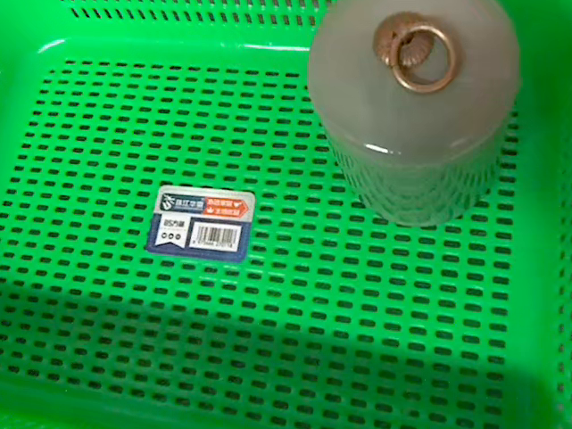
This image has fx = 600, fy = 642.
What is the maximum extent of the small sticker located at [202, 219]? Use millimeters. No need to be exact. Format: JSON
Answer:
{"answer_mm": 55}
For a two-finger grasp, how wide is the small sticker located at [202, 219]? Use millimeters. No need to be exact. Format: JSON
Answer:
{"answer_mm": 34}
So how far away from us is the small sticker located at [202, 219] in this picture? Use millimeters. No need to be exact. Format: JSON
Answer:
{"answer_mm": 313}
